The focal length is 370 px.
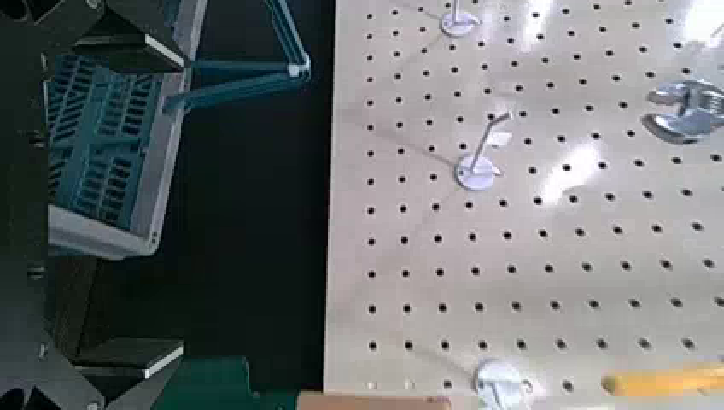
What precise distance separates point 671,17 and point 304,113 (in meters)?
0.372

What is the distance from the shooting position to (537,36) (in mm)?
369

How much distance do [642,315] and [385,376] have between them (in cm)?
20.0

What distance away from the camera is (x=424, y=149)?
34.8 centimetres

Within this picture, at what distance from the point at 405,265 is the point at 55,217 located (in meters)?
0.238

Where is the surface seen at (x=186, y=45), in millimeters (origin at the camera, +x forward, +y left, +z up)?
(323, 156, 143)

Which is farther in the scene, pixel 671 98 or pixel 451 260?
pixel 451 260

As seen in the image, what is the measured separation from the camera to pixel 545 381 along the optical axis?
0.887ft

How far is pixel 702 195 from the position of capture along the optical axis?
0.967 feet

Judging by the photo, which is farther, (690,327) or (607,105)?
(607,105)

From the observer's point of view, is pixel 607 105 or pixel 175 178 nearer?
pixel 607 105

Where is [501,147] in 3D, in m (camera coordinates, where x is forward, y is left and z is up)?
(0.336, -0.125, 0.055)

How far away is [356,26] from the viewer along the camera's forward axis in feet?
1.355

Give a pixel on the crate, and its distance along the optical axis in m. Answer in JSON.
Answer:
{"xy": [106, 137], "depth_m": 0.301}

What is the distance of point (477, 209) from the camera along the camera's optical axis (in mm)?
321

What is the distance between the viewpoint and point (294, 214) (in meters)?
0.370

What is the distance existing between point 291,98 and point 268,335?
0.255 m

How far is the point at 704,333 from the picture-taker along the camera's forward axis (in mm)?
265
